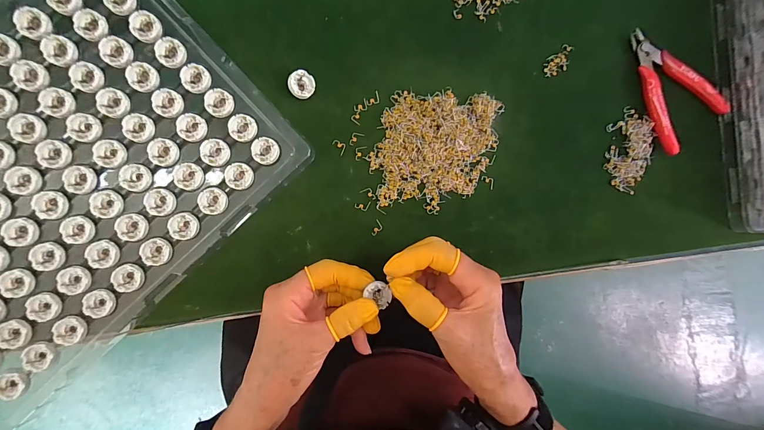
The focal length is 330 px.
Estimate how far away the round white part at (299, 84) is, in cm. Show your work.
Edge pixels: (301, 69), (302, 99)
Real size across the view ≈ 2.7 cm
Size in pixels = sqrt((302 - 301)^2 + (99 - 69)^2) = 30 px
Depth = focal length * real size / size in pixels = 330 * 2.7 / 30 = 29.7 cm
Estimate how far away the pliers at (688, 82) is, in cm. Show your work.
Edge pixels: (636, 28), (674, 155)
Real size across the view ≈ 13.3 cm
Size in pixels = sqrt((674 - 636)^2 + (155 - 28)^2) = 133 px
Depth = focal length * real size / size in pixels = 330 * 13.3 / 133 = 33.0 cm
